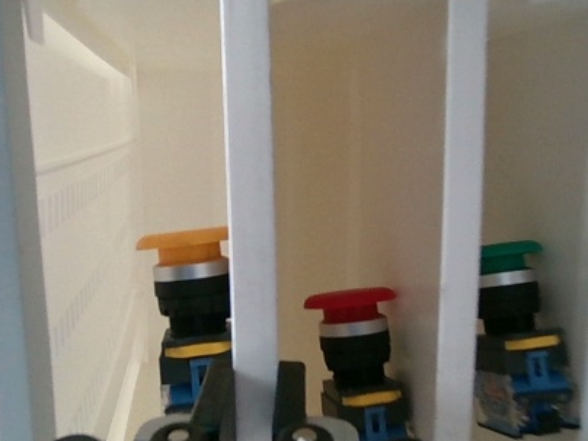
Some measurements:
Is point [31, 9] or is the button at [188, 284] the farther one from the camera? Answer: button at [188, 284]
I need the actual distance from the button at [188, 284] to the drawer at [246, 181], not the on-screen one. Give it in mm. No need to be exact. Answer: 81
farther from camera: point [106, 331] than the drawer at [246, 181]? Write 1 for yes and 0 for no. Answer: 1
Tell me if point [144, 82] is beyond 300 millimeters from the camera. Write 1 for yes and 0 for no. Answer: 1
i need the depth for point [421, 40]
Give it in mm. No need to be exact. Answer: 183
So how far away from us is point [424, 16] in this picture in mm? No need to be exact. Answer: 178
